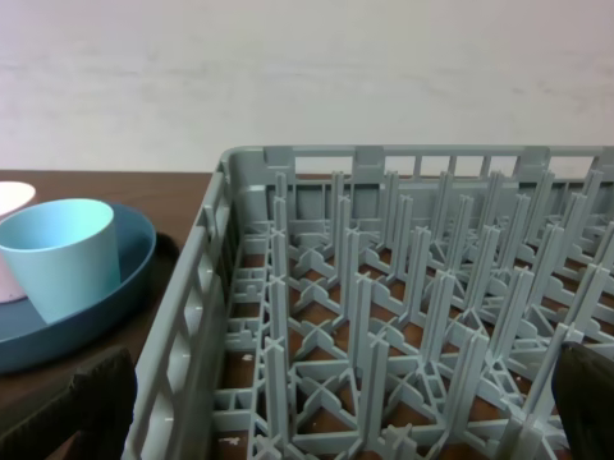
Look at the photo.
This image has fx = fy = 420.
| camera-to-spot at (583, 95) distance | 54 cm |
| est. distance the spot at (358, 155) to the spot at (214, 432) | 28 cm |
| the spot at (583, 95) / the spot at (371, 318) distance | 46 cm |
| distant one of the spot at (214, 432), the spot at (54, 415) | The spot at (214, 432) |
| camera depth of the spot at (392, 178) | 40 cm |
| the spot at (331, 327) observed depth | 32 cm |
| far object the spot at (358, 155) vs the spot at (371, 318) | The spot at (358, 155) |
